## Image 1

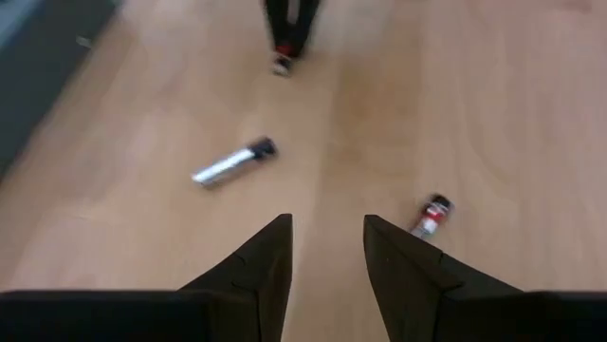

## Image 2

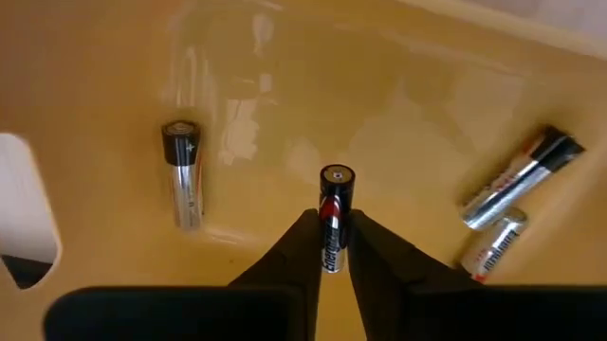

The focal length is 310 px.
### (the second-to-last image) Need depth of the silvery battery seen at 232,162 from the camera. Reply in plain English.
The silvery battery seen at 232,162 sits 0.159 metres from the camera.

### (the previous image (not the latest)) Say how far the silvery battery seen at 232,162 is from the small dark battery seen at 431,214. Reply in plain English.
Taking depth into account, the silvery battery seen at 232,162 and the small dark battery seen at 431,214 are 0.099 metres apart.

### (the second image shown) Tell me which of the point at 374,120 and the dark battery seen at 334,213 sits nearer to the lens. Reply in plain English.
Of the two, the point at 374,120 and the dark battery seen at 334,213, the one nearest the camera is the dark battery seen at 334,213.

